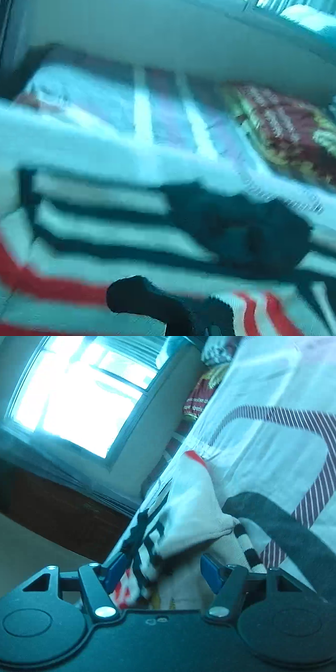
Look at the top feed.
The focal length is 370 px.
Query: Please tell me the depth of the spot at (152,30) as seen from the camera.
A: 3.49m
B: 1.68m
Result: B
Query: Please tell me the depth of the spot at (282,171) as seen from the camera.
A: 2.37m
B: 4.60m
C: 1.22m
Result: C
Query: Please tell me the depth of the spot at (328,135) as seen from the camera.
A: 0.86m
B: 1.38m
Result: B
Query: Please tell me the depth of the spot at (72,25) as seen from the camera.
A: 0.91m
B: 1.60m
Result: B
